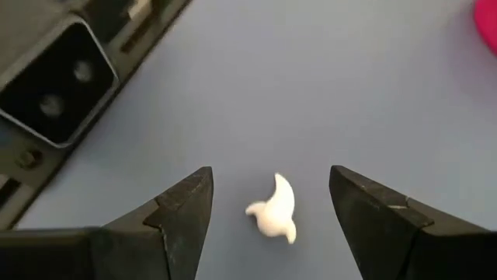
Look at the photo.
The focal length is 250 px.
Prompt: How far is it from the fingertips to the white ghost?
Response: around 2 cm

